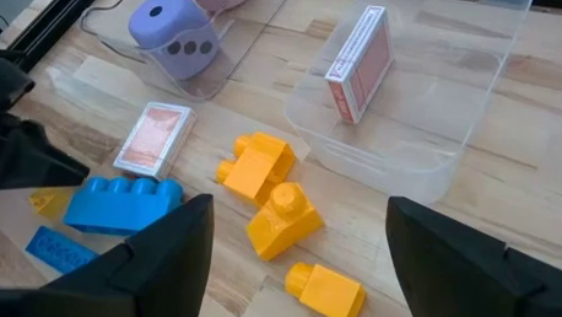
I'm checking: the spot at pixel (396, 181) further than 60 cm from the camera? Reply YES or NO.
=> NO
how far is the spot at pixel (166, 167) from the spot at pixel (287, 136) in real life
Tell me briefly.
=> roughly 13.8 cm
From this vantage point, how far off is the spot at pixel (138, 268)? Tell me briefly.
=> Somewhere near 6.5 cm.
Depth of the spot at pixel (185, 218) from the viewer? Tell me briefly.
=> The depth is 8.8 cm.
Checking: how far is the spot at pixel (166, 167) from my camera right now? Tell me briefly.
=> Estimated at 43.6 cm.
